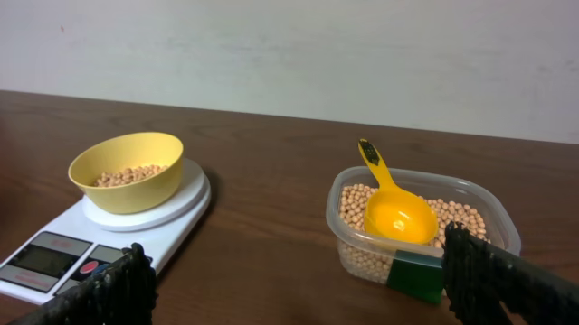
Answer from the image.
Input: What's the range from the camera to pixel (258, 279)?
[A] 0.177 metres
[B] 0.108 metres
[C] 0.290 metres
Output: [C] 0.290 metres
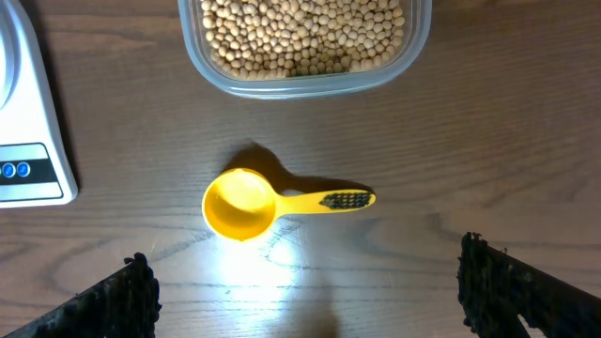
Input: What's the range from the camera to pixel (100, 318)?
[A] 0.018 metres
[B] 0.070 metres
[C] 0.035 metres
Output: [B] 0.070 metres
